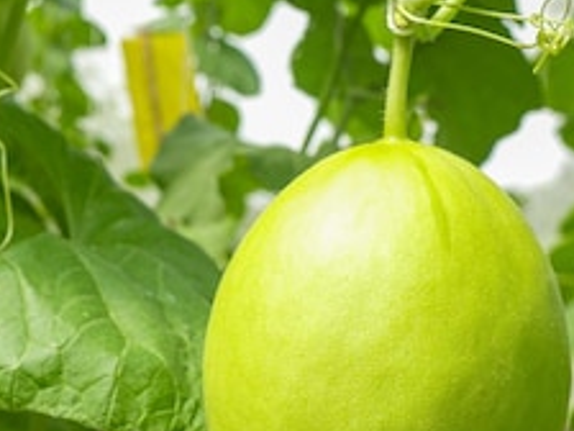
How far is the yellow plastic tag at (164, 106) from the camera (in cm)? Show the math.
Edges: (125, 37), (147, 169)
Actual span ≈ 18.1 cm
Span in pixels = √((147 - 125)² + (169 - 37)²) = 134 px
Focal length ≈ 1100 px
Distance from the camera = focal length · actual span / span in pixels = 1100 · 18.1 / 134 = 148.6 cm
